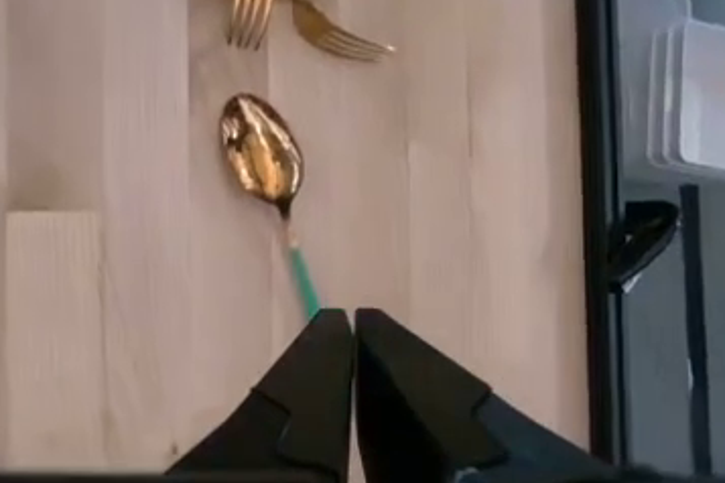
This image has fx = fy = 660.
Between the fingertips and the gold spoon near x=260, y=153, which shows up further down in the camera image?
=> the fingertips
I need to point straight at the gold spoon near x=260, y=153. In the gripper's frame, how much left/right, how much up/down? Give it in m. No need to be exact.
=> left by 0.03, down by 0.03
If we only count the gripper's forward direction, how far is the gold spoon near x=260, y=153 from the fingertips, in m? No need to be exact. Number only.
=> 0.27
